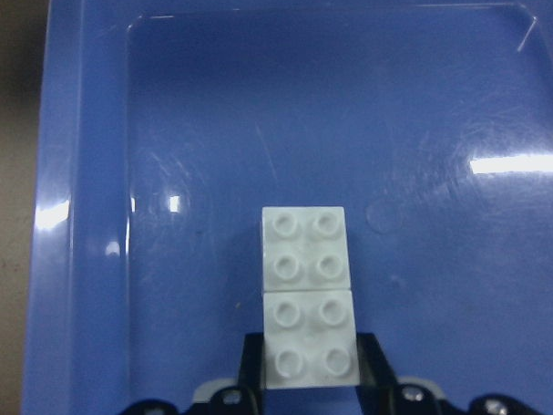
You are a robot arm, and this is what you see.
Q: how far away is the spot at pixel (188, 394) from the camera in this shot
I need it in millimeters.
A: 157 millimeters
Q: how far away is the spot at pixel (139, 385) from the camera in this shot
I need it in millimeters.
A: 157 millimeters
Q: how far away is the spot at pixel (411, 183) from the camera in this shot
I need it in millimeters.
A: 190 millimeters
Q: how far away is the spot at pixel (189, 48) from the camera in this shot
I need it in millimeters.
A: 206 millimeters
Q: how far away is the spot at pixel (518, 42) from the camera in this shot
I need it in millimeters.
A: 221 millimeters
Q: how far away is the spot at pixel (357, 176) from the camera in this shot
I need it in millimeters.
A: 190 millimeters
